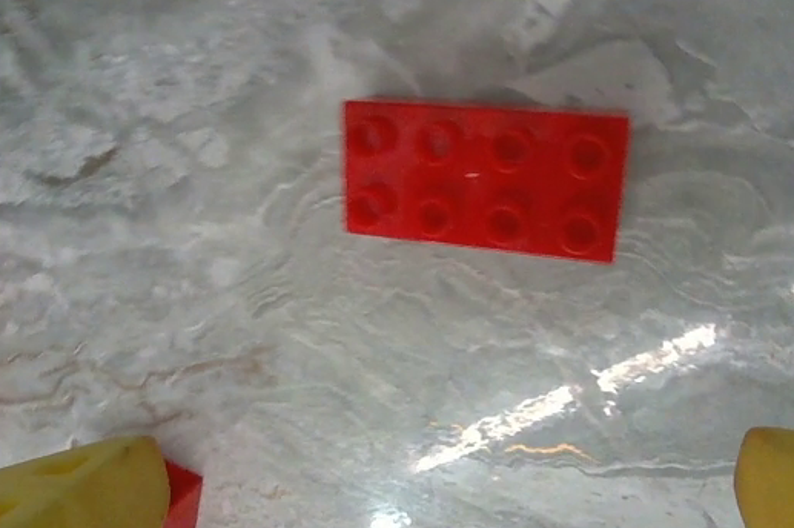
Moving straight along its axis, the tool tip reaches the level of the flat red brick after 2.2 in.
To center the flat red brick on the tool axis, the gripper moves 0.3 in right and 1.1 in up.
